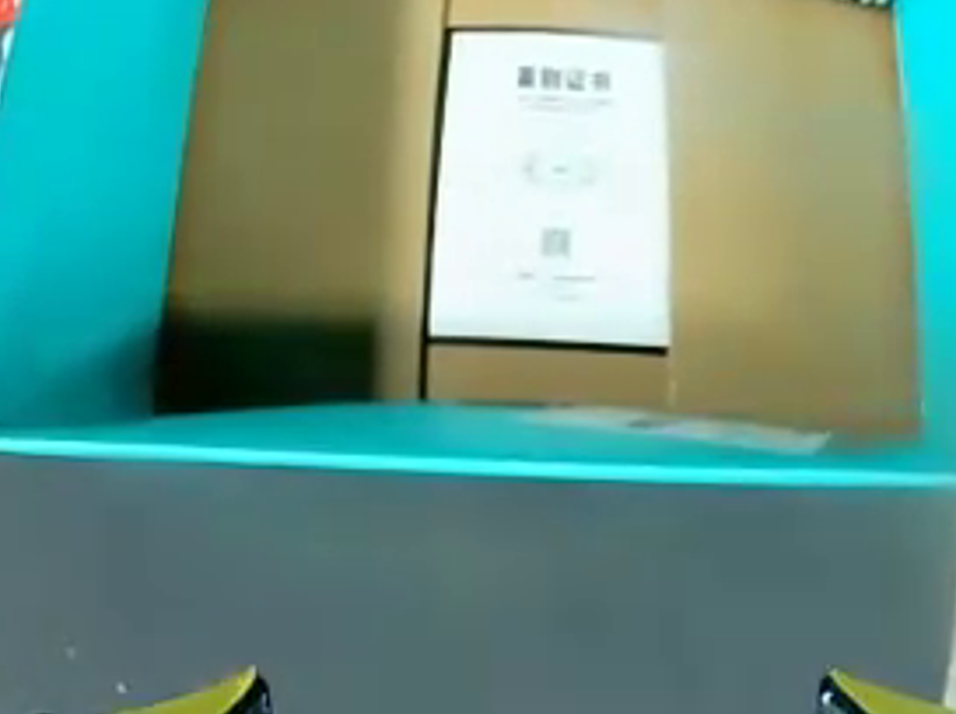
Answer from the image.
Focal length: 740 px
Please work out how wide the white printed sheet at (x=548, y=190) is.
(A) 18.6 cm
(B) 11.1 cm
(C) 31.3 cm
B
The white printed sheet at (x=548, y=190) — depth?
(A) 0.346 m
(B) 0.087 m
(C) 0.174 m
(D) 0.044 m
A
